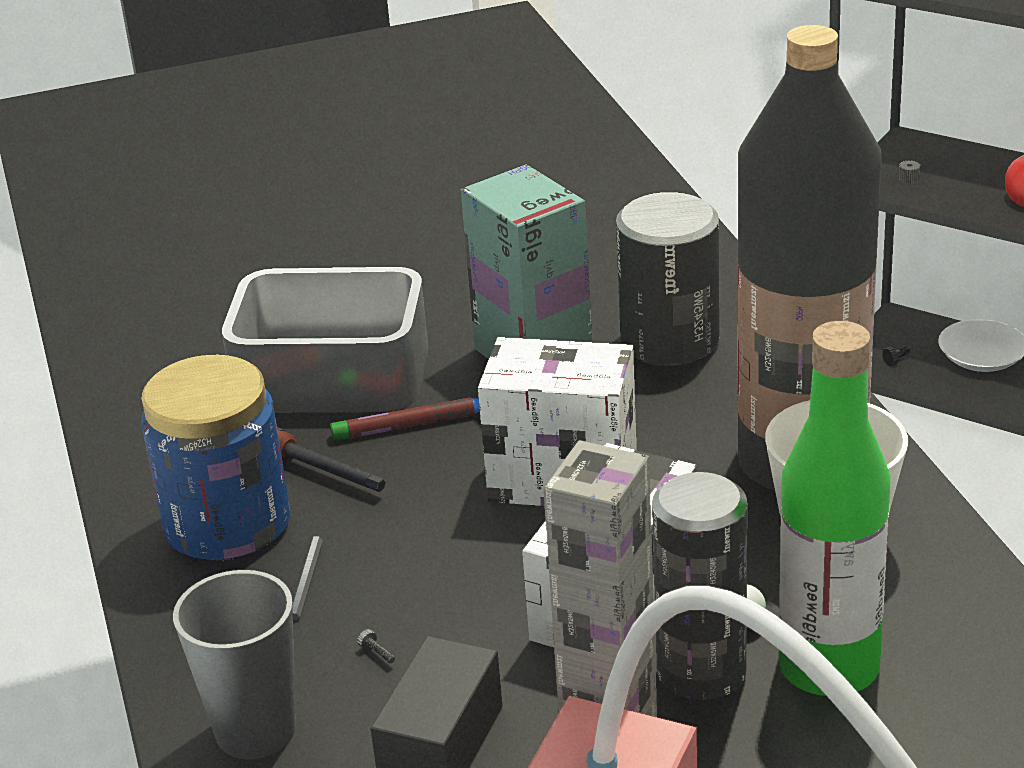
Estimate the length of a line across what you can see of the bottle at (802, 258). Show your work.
True span ≈ 8.6 cm
Opposite edges: (738, 258), (876, 258)
Span in pixels = 876 - 738 = 138 px
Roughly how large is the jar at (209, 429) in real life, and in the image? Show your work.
True span ≈ 13.4 cm
Opposite edges: (195, 357), (236, 558)
Span in pixels = √((236 - 195)² + (558 - 357)²) = 205 px
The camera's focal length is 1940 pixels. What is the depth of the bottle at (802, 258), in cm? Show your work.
Depth = focal length · true span / span in pixels = 1940 · 8.6 / 138 = 120.9 cm
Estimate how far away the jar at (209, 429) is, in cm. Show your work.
Depth = focal length · true span / span in pixels = 1940 · 13.4 / 205 = 126.8 cm
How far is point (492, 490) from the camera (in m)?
1.30
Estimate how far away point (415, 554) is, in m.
1.27
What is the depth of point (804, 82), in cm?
115.7
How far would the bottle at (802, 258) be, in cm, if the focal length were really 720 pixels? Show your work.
Depth = focal length · true span / span in pixels = 720 · 8.6 / 138 = 44.9 cm
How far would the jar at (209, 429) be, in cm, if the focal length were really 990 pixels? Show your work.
Depth = focal length · true span / span in pixels = 990 · 13.4 / 205 = 64.7 cm
